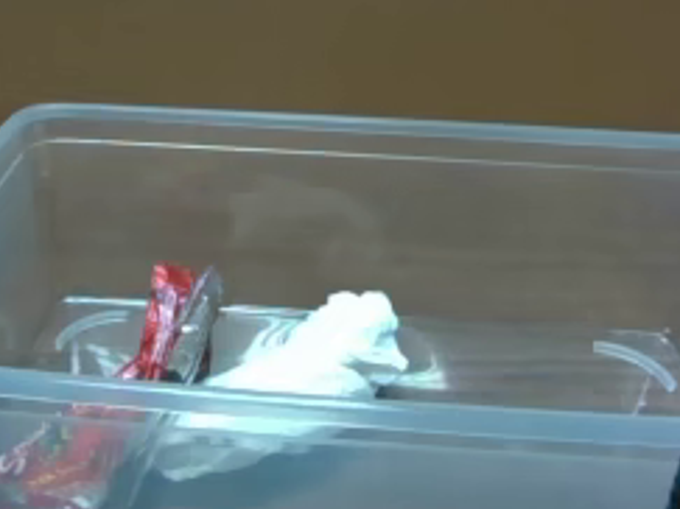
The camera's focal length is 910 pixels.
> How far from the camera would you say the spot at (79, 54) is?
Measured from the camera, the spot at (79, 54) is 59.6 cm away.
> the depth at the spot at (619, 250)?
The picture puts the spot at (619, 250) at a depth of 43.5 cm.
> What's the range from the camera to the spot at (312, 146)?
From the lens, the spot at (312, 146) is about 40.9 cm away.
> Checking: how far is the spot at (54, 502) from the spot at (312, 146)?
The spot at (54, 502) and the spot at (312, 146) are 19.6 cm apart.
> From the viewpoint of this shot, is the spot at (409, 502) under 50 cm away? (Y/N)
Y
> The spot at (437, 18) — depth?
By my estimate, the spot at (437, 18) is 61.3 cm from the camera.
> How far is the spot at (54, 502) from me, looking through this camera?
Relative to the camera, the spot at (54, 502) sits at a depth of 27.5 cm.
> Less than 30 cm between the lens and the spot at (104, 239)? (Y/N)
N
